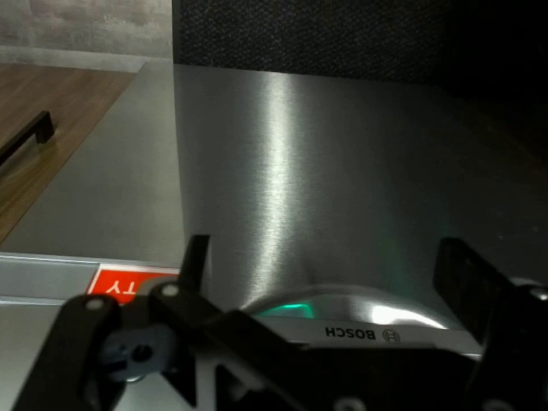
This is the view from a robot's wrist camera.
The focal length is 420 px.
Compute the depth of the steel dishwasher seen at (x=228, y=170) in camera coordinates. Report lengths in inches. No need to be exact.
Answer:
~19 in
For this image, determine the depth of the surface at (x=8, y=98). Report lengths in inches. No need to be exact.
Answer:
~26 in
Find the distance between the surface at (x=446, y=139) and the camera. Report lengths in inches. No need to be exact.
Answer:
~26 in
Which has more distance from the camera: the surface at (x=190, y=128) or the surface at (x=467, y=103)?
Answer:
The surface at (x=467, y=103)
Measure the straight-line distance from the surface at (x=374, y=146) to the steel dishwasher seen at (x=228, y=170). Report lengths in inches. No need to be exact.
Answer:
~9 in
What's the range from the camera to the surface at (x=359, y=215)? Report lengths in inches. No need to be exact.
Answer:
~18 in
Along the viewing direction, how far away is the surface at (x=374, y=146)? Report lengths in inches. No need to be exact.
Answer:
~24 in
